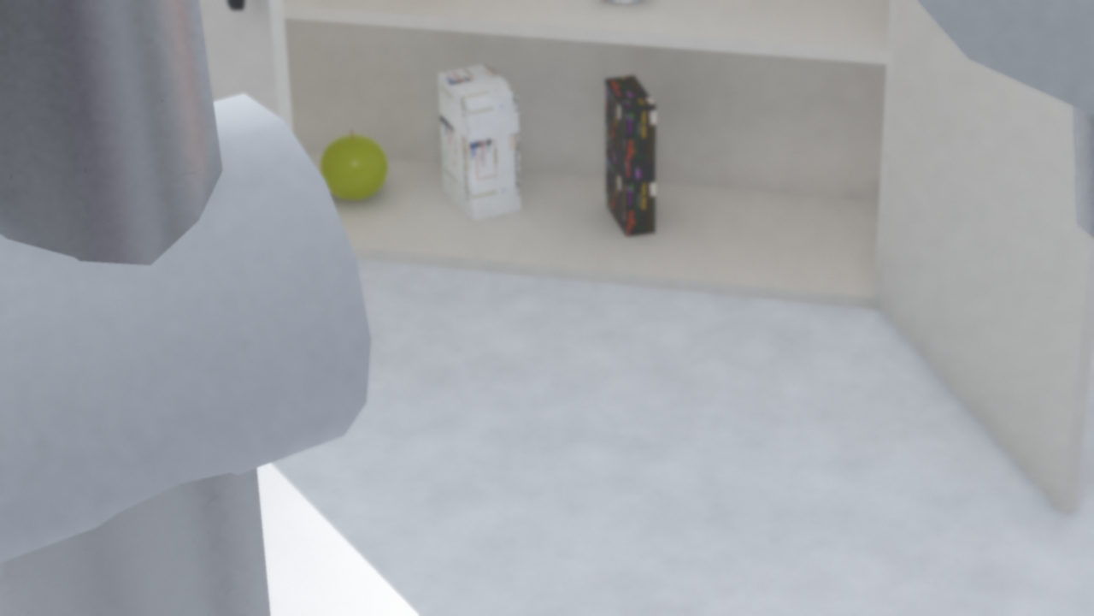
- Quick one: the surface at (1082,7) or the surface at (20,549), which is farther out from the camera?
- the surface at (20,549)
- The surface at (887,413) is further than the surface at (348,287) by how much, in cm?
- 191.0 cm
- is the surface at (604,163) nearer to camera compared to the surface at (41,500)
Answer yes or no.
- no
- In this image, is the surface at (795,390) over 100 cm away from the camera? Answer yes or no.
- yes
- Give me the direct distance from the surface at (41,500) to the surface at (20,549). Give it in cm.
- 2.3 cm
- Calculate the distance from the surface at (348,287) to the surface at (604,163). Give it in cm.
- 235.9 cm
